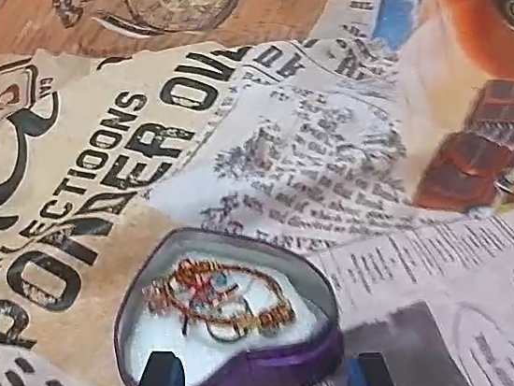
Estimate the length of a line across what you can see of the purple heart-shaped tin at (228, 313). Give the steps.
Real size ≈ 9.9 cm
Endpoints: (117, 362), (321, 274)
Size in pixels = √((321 - 117)² + (362 - 274)²) = 222 px
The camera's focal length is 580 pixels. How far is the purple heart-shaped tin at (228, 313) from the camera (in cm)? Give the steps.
Depth = focal length · real size / size in pixels = 580 · 9.9 / 222 = 25.9 cm
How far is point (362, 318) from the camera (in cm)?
27.9
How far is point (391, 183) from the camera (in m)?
0.36
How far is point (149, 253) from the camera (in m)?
0.31
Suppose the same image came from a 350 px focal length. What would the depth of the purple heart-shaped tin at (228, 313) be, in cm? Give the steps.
Depth = focal length · real size / size in pixels = 350 · 9.9 / 222 = 15.6 cm
